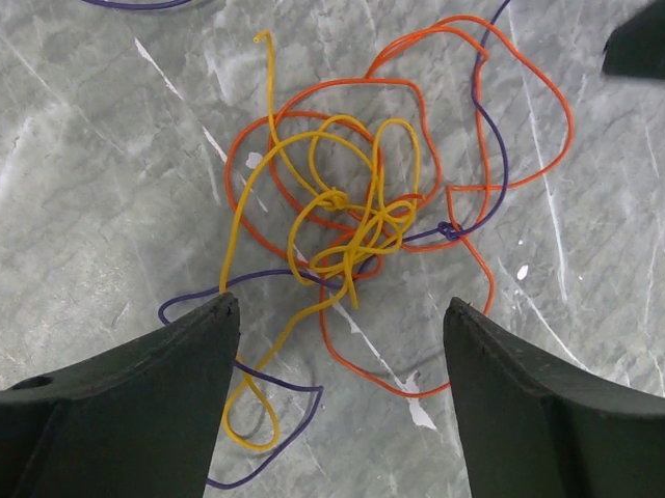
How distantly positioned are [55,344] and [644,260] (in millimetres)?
293

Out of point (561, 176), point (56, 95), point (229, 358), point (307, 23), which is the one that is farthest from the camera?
point (561, 176)

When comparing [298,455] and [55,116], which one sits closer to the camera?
[55,116]

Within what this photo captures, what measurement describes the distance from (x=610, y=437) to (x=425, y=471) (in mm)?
188

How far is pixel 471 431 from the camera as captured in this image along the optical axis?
10.9 centimetres

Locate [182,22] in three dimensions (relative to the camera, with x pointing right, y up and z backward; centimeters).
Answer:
(-5.8, 8.8, -17.7)

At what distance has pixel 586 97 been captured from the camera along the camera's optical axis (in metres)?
0.228

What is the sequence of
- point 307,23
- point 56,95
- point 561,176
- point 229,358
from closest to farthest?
point 229,358, point 56,95, point 307,23, point 561,176

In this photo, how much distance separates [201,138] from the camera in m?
0.181

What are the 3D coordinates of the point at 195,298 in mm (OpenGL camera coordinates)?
(-55, -20, -184)

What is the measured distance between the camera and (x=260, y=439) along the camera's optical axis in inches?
7.60

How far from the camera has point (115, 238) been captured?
6.88 inches

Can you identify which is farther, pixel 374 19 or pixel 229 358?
pixel 374 19

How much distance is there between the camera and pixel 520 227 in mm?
222

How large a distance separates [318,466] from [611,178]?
0.212 meters

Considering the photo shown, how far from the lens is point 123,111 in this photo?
0.173 metres

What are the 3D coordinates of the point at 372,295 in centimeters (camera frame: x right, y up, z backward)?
(1.8, -2.1, -20.3)

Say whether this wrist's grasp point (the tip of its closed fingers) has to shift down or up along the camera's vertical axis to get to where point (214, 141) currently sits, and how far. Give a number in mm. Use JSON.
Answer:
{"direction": "up", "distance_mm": 61}

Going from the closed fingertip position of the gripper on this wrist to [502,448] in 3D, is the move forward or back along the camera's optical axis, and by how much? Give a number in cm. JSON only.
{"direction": "back", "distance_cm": 6.4}

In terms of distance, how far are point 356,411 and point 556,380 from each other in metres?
0.139

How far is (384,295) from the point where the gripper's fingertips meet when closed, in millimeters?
59

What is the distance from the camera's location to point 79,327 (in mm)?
173

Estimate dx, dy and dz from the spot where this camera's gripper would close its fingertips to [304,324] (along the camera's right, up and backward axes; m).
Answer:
(-0.015, -0.014, -0.046)

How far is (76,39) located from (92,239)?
0.073 m

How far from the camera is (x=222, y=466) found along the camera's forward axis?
0.622 ft

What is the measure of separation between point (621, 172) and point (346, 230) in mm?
163
